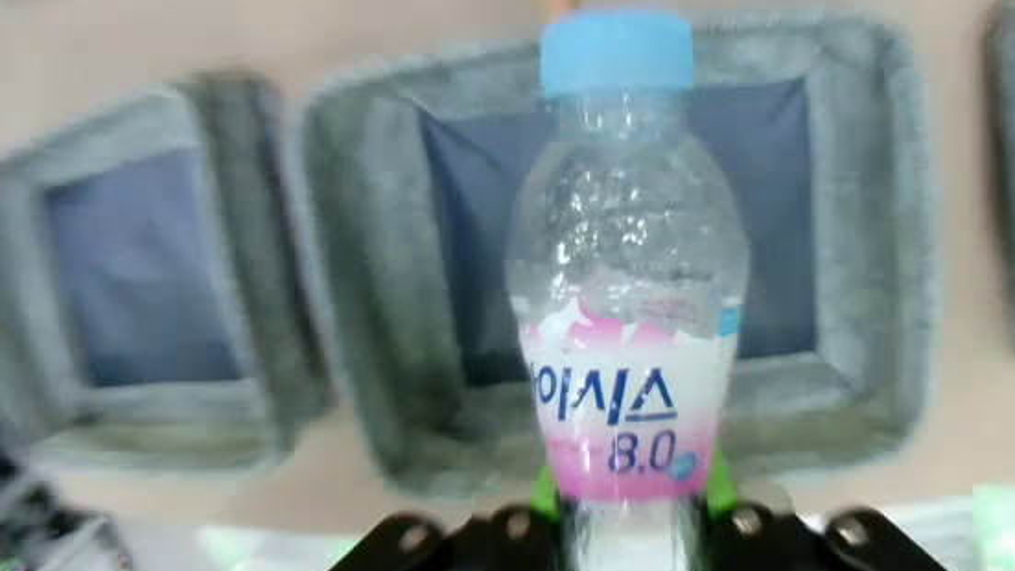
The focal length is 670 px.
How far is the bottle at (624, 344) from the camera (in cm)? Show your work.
Physical size ≈ 3.8 cm
Endpoints: (522, 344), (735, 344)
Size in pixels = 735 − 522 = 213 px
Distance from the camera = focal length × physical size ÷ size in pixels = 670 × 3.8 ÷ 213 = 12.0 cm
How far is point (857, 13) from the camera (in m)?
0.256
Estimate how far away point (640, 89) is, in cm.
11.3
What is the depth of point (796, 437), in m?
0.344
